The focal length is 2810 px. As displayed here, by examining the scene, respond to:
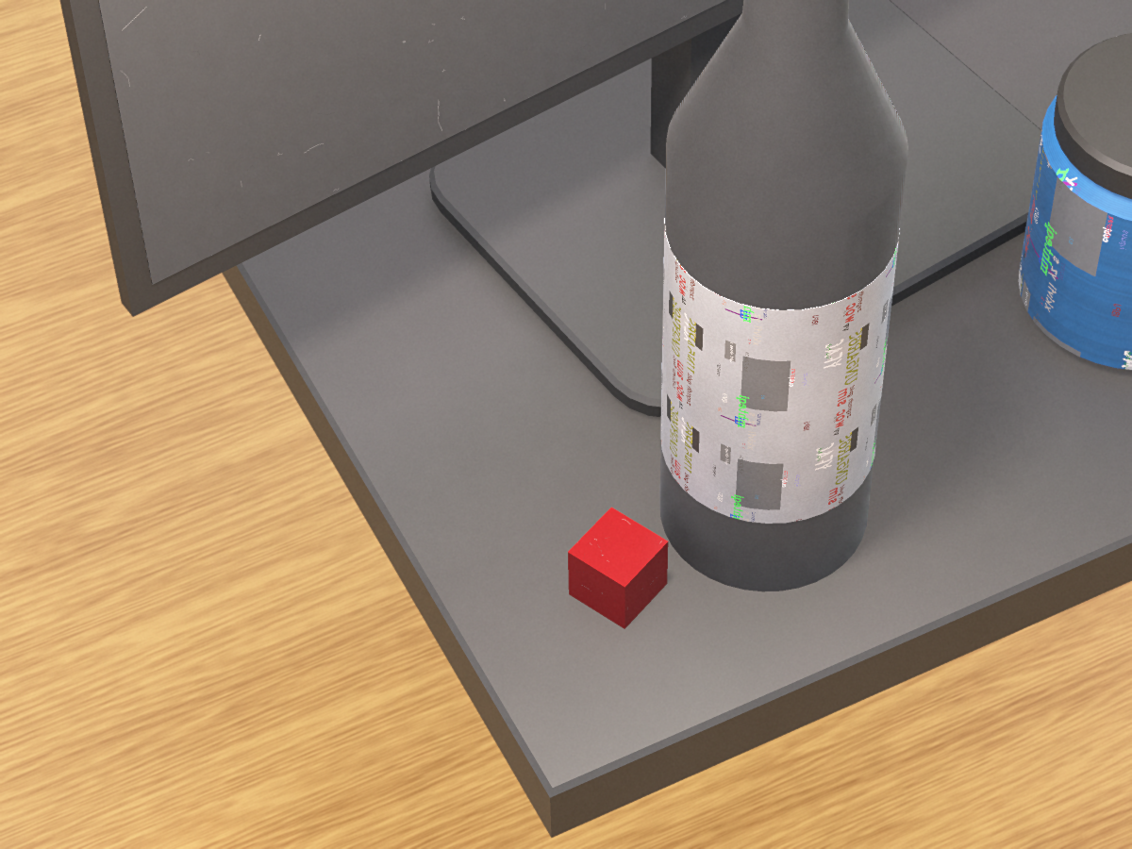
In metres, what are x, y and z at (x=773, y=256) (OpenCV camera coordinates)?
(0.064, -0.052, 0.869)

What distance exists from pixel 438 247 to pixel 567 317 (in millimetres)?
70

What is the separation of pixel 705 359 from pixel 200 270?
178mm

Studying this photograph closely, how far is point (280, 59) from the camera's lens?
915 millimetres

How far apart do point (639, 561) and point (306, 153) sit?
7.18 inches

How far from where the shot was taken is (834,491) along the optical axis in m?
0.969

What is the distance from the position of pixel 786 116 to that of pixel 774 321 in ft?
0.252

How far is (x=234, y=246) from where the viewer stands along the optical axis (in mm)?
962

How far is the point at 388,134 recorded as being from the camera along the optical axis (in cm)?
97.1

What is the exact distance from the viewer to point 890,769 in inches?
71.62

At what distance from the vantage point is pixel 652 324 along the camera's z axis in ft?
3.518

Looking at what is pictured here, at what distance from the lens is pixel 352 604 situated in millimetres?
1910

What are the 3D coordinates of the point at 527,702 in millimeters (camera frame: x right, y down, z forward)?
(-13, 96, 974)

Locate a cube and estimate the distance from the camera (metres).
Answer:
(618,567), 0.980 metres

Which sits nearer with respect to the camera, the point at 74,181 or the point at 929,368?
the point at 929,368

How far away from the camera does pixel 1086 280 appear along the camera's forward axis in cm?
103.4

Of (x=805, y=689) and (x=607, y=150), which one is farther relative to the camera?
(x=607, y=150)

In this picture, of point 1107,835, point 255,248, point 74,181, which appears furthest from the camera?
point 74,181
